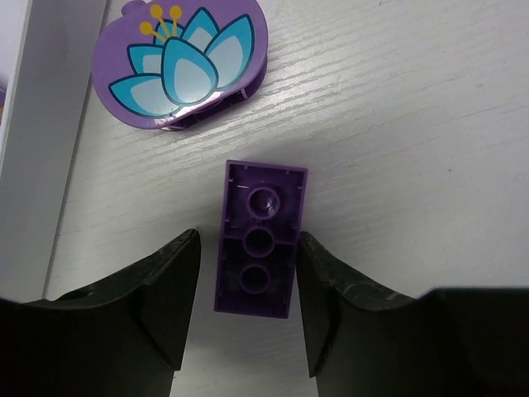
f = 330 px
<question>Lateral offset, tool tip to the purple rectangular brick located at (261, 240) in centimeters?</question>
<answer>right 0.7</answer>
